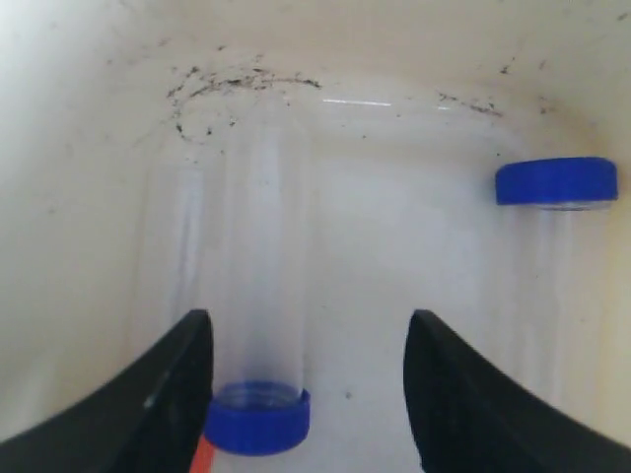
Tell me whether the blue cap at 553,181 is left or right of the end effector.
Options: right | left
right
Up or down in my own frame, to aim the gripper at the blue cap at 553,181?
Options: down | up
up
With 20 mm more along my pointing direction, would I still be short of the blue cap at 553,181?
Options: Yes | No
Yes
